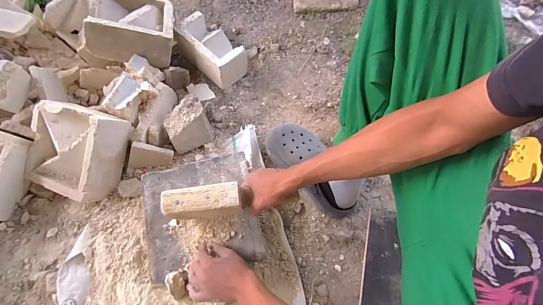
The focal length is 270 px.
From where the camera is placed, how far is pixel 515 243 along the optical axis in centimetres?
25.3

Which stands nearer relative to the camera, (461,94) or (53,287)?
(461,94)

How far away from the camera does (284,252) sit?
2.026 feet

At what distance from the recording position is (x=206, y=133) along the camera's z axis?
2.280 ft

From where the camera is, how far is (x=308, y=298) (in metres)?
0.59

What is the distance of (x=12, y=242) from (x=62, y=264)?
160mm

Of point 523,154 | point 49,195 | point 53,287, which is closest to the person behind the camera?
point 523,154

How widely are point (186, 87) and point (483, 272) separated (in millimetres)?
727

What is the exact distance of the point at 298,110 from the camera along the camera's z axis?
2.533 ft

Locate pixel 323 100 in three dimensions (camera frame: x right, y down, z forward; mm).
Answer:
(145, -145, 781)

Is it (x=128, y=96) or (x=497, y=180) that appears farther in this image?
(x=128, y=96)

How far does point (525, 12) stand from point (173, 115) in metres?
1.10

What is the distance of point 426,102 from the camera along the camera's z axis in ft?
1.16

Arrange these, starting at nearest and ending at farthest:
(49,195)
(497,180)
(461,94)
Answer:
(497,180) → (461,94) → (49,195)

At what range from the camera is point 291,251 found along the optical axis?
24.61 inches

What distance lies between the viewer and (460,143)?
330mm

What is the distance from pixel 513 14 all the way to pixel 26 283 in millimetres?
1514

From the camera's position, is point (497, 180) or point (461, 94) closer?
point (497, 180)

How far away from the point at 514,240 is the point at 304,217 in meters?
0.45

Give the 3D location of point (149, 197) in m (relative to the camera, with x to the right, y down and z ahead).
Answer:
(-0.272, 0.100, 0.601)

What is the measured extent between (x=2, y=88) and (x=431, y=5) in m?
0.84

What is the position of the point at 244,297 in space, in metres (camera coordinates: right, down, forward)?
(-0.045, 0.236, 0.437)

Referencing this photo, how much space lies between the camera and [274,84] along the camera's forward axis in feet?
2.67
